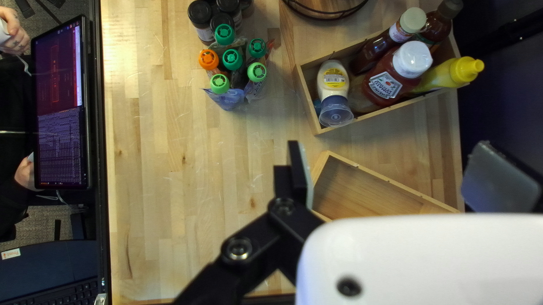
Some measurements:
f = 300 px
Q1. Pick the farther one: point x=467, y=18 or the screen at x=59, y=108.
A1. point x=467, y=18

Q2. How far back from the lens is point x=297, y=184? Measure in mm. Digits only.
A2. 111

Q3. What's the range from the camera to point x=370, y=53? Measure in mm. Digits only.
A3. 531

